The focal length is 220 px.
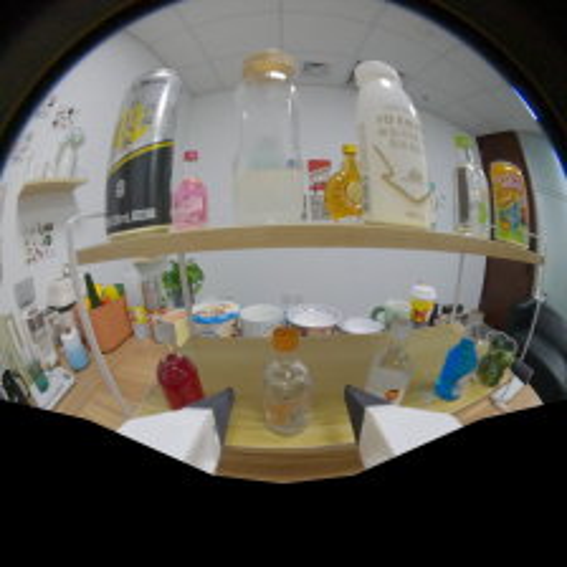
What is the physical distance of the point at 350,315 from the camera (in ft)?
6.97

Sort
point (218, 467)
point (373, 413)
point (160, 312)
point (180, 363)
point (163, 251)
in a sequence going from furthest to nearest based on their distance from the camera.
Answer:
1. point (160, 312)
2. point (218, 467)
3. point (180, 363)
4. point (163, 251)
5. point (373, 413)

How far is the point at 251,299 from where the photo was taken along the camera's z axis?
2086mm

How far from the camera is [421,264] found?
6.460ft

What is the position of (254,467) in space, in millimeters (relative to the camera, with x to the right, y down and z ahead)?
(-44, 275, 245)

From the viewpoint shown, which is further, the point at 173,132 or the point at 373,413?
the point at 173,132

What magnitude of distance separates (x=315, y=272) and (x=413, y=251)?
104.7 cm

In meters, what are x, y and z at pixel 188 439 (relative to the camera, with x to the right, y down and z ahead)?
(-0.037, 0.061, 0.065)

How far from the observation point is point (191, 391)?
0.16m

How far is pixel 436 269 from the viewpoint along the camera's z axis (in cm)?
198.2

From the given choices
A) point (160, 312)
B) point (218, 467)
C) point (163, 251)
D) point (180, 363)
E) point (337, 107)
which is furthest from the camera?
point (337, 107)

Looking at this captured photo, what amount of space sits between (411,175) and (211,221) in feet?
6.50

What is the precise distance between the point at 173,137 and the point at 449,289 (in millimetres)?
2791

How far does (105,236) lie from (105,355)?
710 mm

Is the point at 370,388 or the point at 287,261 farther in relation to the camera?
the point at 287,261

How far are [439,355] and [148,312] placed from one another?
2.316 feet

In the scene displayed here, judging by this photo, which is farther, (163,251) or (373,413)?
(163,251)

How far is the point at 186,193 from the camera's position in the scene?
8.42 inches

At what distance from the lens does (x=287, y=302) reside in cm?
208.5

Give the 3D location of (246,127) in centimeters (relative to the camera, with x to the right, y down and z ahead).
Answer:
(-2.2, -9.4, 10.6)

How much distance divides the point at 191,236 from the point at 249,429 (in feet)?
0.55

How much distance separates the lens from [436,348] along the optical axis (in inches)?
10.54

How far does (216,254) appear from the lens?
1962mm
